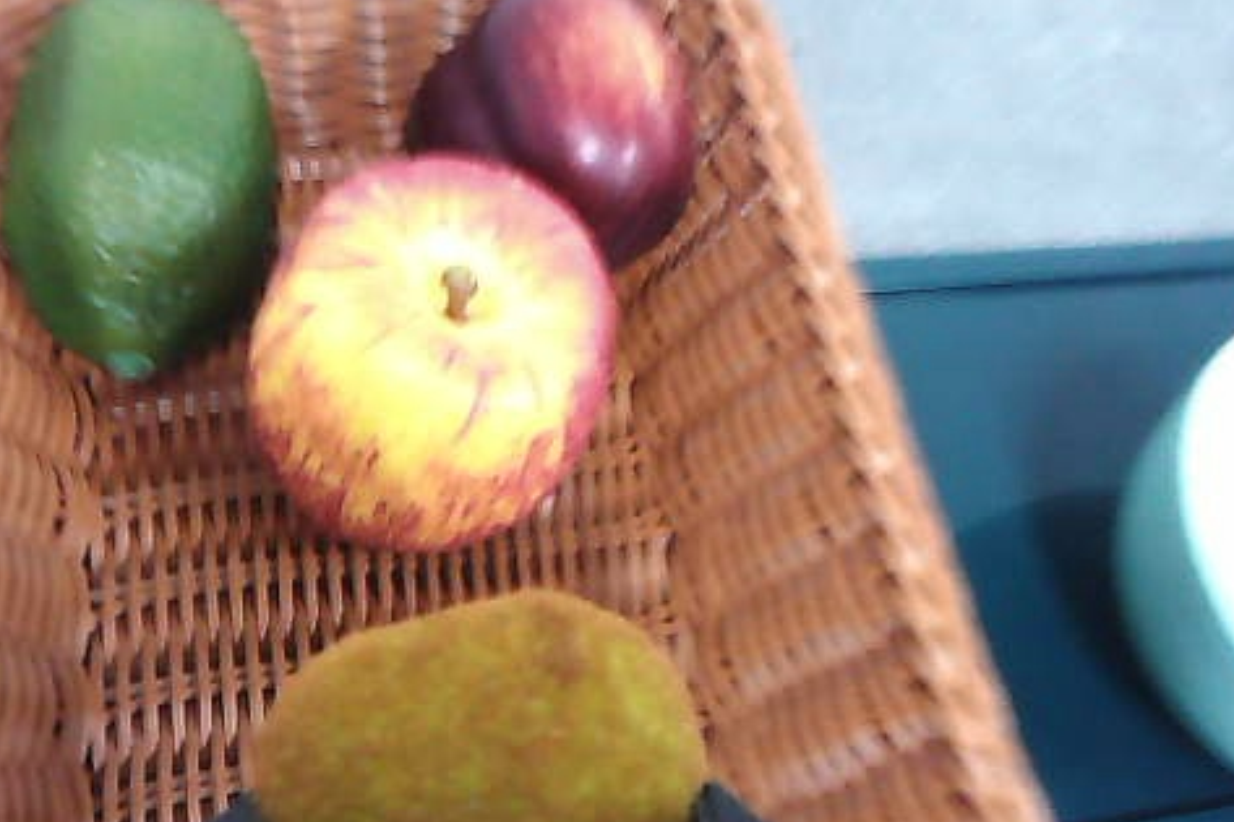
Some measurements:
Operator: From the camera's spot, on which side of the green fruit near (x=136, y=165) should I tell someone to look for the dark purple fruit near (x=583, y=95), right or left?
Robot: Right
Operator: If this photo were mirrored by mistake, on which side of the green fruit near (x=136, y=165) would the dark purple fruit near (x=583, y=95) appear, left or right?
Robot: Left
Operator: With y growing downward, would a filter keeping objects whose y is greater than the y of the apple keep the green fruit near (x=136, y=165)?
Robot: No
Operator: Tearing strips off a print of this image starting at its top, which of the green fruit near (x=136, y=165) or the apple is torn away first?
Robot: The green fruit
